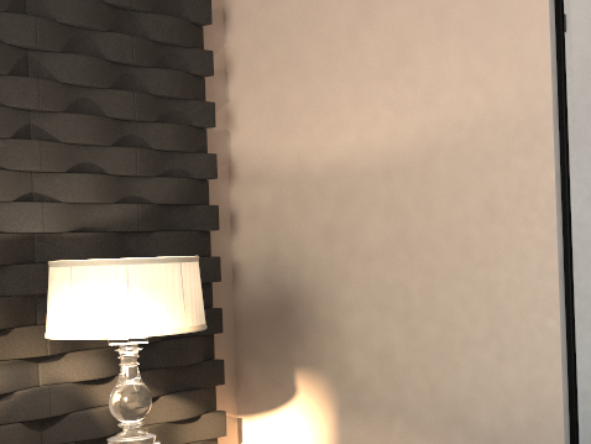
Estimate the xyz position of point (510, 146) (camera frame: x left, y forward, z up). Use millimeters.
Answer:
(-733, 3712, 263)

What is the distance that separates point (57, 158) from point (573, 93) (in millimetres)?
1724

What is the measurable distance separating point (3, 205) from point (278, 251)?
1110 mm

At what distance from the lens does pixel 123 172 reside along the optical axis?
4.03m

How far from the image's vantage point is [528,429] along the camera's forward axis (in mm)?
3666

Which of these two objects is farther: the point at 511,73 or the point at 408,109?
the point at 408,109

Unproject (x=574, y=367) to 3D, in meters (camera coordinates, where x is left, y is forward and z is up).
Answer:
(-0.94, 3.60, -0.50)

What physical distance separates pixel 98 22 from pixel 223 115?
74 cm

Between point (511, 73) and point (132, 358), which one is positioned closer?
point (132, 358)

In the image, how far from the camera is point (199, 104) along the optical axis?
4334 millimetres

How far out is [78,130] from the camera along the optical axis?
3.88m

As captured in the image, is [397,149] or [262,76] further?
[262,76]

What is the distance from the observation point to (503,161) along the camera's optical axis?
3.73m

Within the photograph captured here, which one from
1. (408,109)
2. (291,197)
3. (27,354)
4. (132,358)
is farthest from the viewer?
(291,197)

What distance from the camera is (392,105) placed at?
403 cm

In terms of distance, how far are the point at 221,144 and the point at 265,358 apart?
0.88 metres

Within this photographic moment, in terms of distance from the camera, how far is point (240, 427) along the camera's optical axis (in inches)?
178

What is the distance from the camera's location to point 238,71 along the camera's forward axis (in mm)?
4524

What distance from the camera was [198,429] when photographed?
4272mm

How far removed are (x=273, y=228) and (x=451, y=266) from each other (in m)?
0.84

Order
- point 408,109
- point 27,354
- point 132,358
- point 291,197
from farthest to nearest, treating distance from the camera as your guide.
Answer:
point 291,197 > point 408,109 > point 27,354 > point 132,358

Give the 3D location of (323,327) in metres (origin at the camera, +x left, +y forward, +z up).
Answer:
(-0.11, 4.25, -0.40)

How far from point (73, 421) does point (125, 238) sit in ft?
2.17
